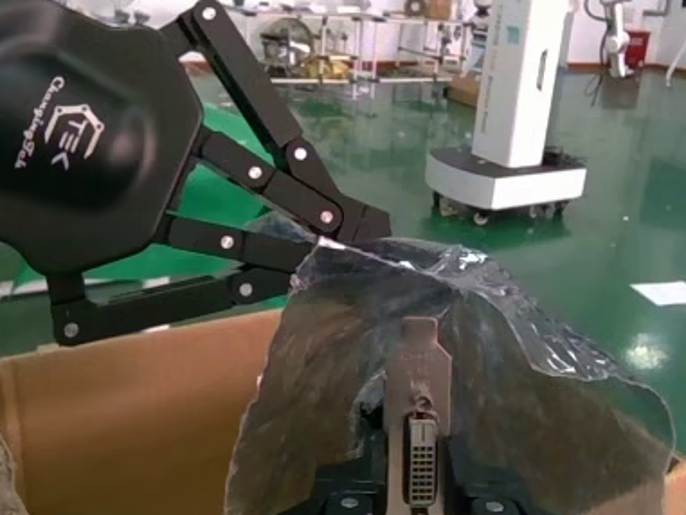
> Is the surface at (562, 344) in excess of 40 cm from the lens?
No
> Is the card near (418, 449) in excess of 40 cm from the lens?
No
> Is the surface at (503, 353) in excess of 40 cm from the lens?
No
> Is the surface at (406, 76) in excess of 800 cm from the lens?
No
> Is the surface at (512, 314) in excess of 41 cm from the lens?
No
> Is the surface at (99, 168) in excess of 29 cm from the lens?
No
